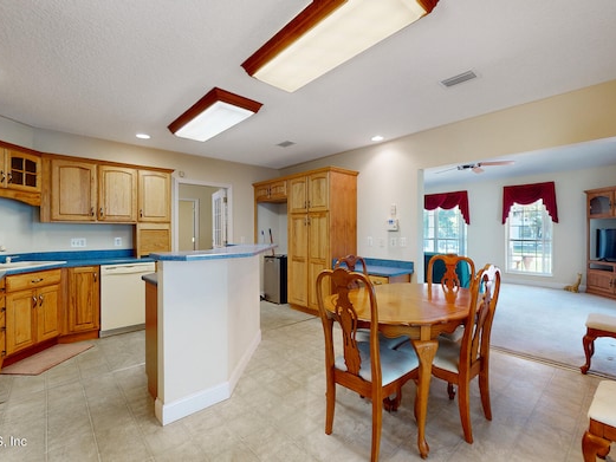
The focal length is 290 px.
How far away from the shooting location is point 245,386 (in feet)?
7.76

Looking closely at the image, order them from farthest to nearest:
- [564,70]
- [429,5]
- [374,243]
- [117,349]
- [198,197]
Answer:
[198,197], [374,243], [117,349], [564,70], [429,5]

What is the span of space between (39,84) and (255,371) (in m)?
3.12

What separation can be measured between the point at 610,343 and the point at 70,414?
17.3 ft

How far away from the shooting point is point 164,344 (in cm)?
187

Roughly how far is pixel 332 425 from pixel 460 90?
294 centimetres

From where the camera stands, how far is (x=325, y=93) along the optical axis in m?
2.74

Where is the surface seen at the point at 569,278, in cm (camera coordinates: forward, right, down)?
(677, 560, 102)

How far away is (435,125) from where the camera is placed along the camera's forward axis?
145 inches

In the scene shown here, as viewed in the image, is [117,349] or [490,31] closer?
[490,31]

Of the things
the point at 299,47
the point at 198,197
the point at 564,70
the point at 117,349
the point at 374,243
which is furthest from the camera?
the point at 198,197

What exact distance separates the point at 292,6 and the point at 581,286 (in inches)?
313

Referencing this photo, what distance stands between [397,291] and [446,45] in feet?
6.07

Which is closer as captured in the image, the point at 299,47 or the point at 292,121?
the point at 299,47

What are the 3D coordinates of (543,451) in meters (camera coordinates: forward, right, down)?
(1.79, 1.34, 1.27)

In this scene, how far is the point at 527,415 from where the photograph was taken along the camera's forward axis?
7.01 ft

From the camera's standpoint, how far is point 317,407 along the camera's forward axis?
213 cm

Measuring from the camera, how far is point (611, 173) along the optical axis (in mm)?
6262

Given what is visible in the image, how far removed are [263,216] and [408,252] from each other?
113 inches

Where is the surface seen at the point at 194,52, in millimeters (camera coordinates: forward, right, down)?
(2021, -812, -1266)

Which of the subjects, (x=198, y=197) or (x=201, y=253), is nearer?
(x=201, y=253)

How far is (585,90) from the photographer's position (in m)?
2.80

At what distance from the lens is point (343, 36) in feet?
5.82
